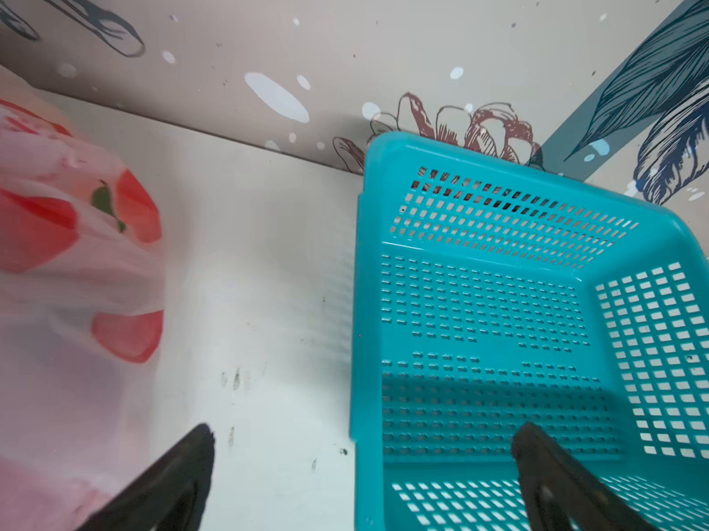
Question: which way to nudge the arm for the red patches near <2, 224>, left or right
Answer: Going by the photo, left.

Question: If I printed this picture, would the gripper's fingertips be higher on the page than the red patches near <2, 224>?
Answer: No.

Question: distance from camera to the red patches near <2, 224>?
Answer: That's 128 mm.

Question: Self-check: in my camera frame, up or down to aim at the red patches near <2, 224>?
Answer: Move up in the image.

